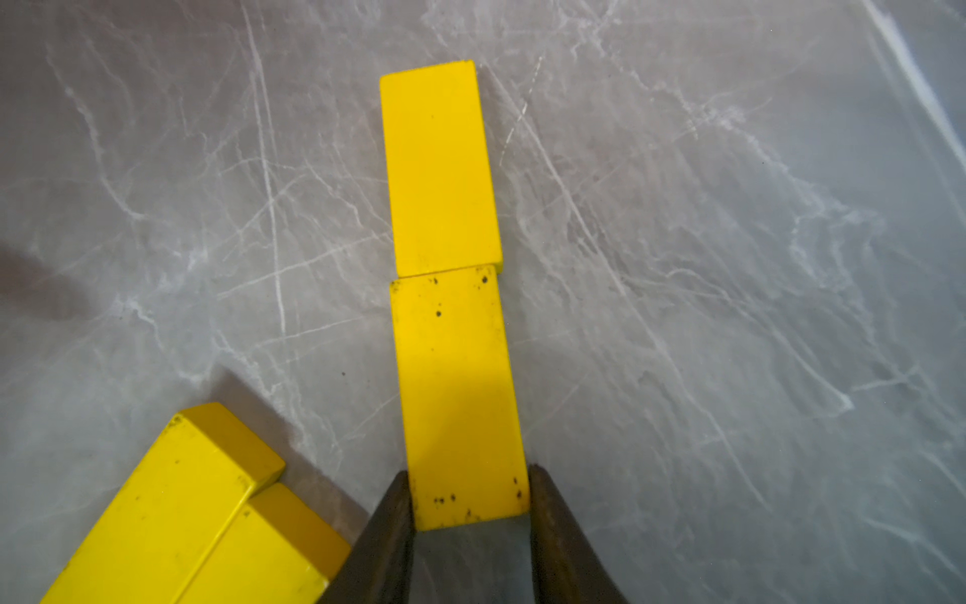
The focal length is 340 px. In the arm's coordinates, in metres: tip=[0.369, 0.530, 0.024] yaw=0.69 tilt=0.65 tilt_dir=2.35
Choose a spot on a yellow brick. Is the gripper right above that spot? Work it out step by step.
Yellow brick: at (455, 386)
Where the gripper would land: (474, 488)
Error right in the picture: about -0.005 m
Error up in the picture: about 0.026 m
Picture right, in the arm's axes = (cos(yaw), sin(yaw)) = (cos(0.69), sin(0.69)) = (0.771, 0.637)
Picture up, in the arm's axes = (-sin(yaw), cos(yaw)) = (-0.637, 0.771)
Move = error right * picture right + error up * picture up = -0.005 * (0.771, 0.637) + 0.026 * (-0.637, 0.771) = (-0.020, 0.017) m
Target = tip + move = (0.369, 0.530) + (-0.020, 0.017) = (0.349, 0.547) m
Length of the move = sqrt((-0.020)^2 + 0.017^2) = 0.026 m
Lined up (within 0.02 m)? 0.026 >= 0.02, so no
